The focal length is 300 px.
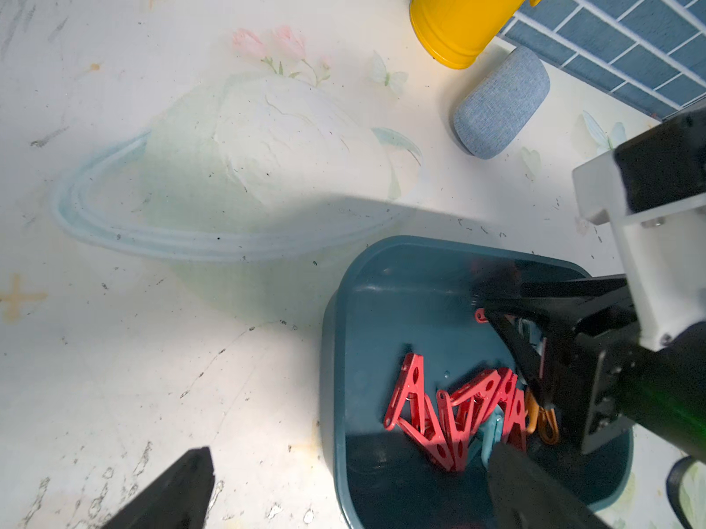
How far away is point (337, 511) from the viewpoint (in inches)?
7.58

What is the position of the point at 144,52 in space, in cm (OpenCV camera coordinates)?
(-14.6, -13.8, 21.4)

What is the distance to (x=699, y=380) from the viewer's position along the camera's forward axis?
114 millimetres

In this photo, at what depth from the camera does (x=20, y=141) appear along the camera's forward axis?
175 mm

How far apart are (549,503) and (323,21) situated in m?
0.34

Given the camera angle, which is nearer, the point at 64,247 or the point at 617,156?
the point at 617,156

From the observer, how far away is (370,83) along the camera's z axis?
288 mm

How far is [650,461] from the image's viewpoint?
33.3 centimetres

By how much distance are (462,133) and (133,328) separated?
0.31m

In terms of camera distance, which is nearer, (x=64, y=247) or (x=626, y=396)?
(x=626, y=396)

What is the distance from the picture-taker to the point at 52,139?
0.18 meters

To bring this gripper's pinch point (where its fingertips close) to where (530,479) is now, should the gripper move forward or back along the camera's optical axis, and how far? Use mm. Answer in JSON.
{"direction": "back", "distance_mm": 21}

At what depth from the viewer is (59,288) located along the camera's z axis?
165 millimetres

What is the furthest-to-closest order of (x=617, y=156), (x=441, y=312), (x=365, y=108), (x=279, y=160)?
(x=365, y=108)
(x=441, y=312)
(x=279, y=160)
(x=617, y=156)

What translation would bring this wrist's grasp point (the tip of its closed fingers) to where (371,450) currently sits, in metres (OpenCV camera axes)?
(0.014, 0.070, 0.115)

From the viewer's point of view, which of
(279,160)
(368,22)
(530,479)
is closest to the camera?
(530,479)

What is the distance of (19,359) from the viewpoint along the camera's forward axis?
0.15 m

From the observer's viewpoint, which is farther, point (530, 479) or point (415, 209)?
point (415, 209)

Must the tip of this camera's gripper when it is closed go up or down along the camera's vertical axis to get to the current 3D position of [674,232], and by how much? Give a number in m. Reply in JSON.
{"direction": "up", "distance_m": 0.067}

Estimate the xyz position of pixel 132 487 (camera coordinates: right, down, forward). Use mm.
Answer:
(-122, 115, 156)

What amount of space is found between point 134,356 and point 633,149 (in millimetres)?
254

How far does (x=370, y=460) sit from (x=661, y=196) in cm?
20.6

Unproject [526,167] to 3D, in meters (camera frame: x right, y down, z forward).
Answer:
(0.203, -0.105, 0.355)

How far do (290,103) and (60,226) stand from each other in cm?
17.4

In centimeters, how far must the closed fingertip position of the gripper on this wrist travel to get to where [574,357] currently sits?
11.3

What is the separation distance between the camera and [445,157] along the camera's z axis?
1.003ft

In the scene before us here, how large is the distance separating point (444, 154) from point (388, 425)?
0.796ft
